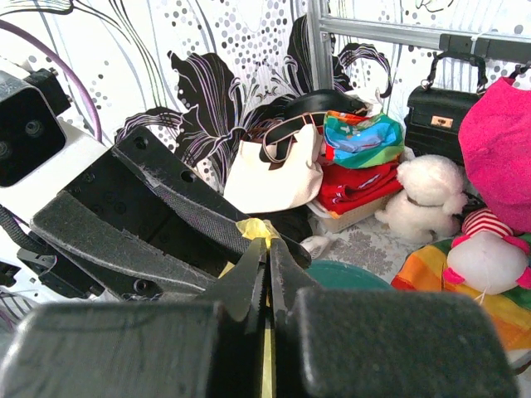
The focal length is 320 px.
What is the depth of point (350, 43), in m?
0.826
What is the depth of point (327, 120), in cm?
79.5
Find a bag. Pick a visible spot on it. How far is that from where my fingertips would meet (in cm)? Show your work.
Where the fingertips would meet: at (266, 243), depth: about 14.9 cm
Bag: at (437, 109), depth: about 62.8 cm
Forward = object depth - fingertip depth = 62.8 - 14.9 = 47.9 cm
Right of the fingertips: about 33.6 cm
Down from the fingertips: about -20.2 cm
Straight-line distance = sqrt(forward^2 + right^2 + down^2) = sqrt(47.9^2 + 33.6^2 + (-20.2)^2) = 61.9 cm
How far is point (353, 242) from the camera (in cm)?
80.8
